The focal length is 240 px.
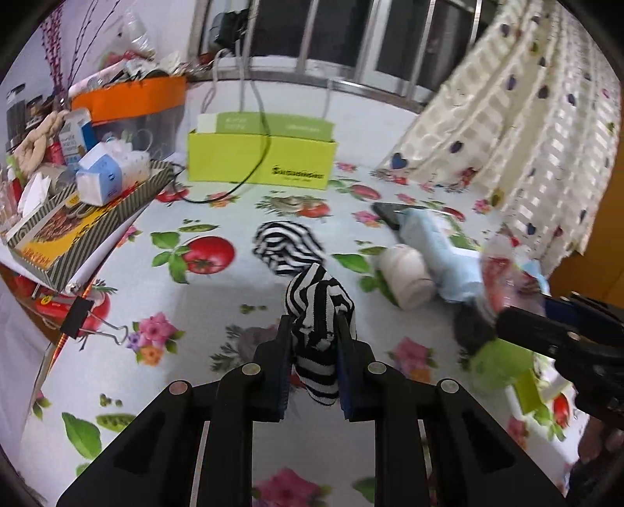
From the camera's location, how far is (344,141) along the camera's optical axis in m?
0.550

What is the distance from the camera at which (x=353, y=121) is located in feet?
1.688

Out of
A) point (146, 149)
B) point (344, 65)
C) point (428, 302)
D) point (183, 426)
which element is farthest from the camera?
point (344, 65)

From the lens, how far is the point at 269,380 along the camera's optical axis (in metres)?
0.074

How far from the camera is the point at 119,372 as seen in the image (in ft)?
0.456

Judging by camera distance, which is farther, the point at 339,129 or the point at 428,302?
the point at 339,129

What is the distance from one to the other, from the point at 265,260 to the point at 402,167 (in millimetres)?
485

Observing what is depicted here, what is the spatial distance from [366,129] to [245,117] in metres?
0.325

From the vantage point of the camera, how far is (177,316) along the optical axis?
19.6 centimetres

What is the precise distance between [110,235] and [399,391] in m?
0.379

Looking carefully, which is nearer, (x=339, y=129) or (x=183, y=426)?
(x=183, y=426)

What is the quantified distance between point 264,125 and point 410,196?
370 millimetres

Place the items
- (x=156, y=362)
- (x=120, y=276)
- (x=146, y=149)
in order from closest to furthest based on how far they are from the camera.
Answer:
(x=156, y=362), (x=120, y=276), (x=146, y=149)

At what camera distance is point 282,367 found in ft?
0.263

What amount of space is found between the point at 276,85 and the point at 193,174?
0.297 metres

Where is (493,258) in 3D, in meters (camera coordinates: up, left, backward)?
(0.002, -0.106, -0.109)

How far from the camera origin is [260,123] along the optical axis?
346 mm

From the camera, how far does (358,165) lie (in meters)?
0.593

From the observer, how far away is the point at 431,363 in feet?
0.666

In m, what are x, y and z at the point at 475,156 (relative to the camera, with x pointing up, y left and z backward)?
(0.291, -0.455, -0.497)

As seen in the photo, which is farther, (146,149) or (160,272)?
(146,149)

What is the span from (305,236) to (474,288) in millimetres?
209

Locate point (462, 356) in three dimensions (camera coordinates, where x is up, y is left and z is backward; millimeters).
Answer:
(-105, -169, -212)
